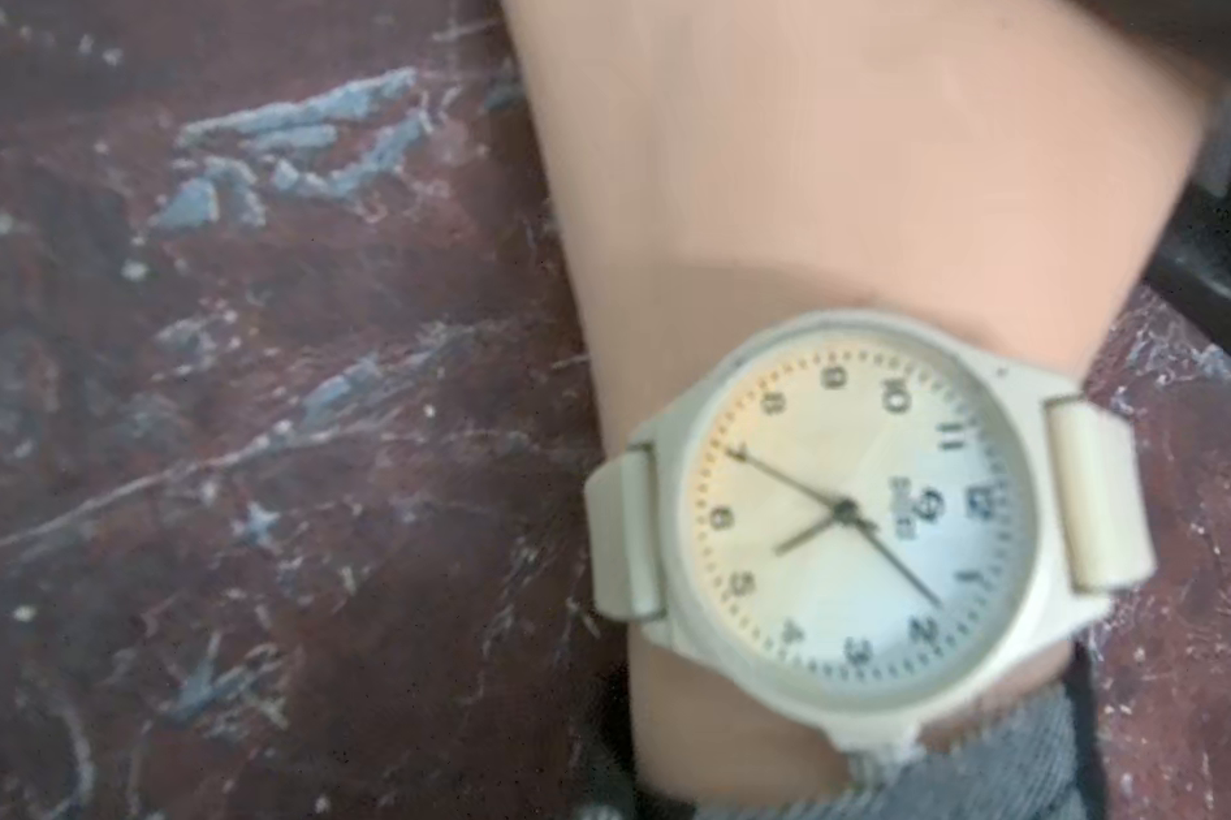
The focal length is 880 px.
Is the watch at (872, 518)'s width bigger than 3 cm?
Yes.
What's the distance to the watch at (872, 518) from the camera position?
7.8 cm.
